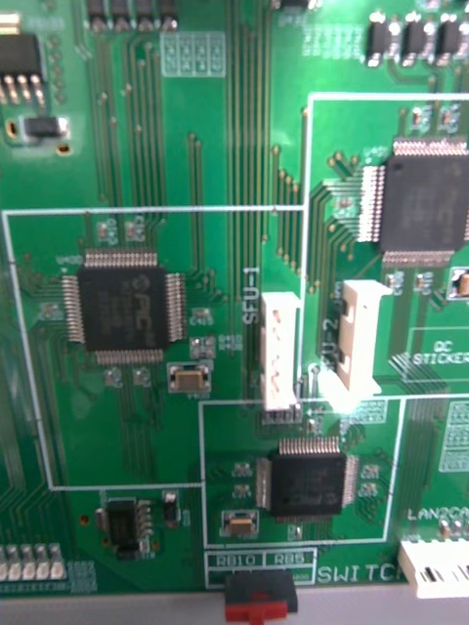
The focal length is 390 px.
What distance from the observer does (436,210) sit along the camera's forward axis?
0.042 metres

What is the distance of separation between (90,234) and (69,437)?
2.6 cm

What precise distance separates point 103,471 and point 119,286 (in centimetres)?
2.6

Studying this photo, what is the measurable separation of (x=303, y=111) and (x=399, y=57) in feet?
0.035

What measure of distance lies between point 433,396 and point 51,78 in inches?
2.25

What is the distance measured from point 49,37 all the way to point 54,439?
0.150 feet

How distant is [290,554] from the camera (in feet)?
0.185

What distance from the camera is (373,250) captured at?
44mm

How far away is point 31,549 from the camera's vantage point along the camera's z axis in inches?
2.16

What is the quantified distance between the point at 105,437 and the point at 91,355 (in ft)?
0.038

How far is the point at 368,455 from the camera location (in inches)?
2.03

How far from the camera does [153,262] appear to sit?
4.3 centimetres

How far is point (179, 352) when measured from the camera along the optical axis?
0.047 meters

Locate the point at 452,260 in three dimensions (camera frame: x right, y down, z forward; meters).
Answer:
(0.026, -0.006, 0.044)

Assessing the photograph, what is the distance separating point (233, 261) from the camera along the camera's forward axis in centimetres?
4.4

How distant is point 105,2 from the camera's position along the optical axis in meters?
0.036

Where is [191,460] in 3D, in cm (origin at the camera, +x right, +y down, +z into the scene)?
(-0.5, 2.0, 5.1)

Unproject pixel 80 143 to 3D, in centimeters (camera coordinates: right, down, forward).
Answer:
(-1.5, -1.8, 4.0)
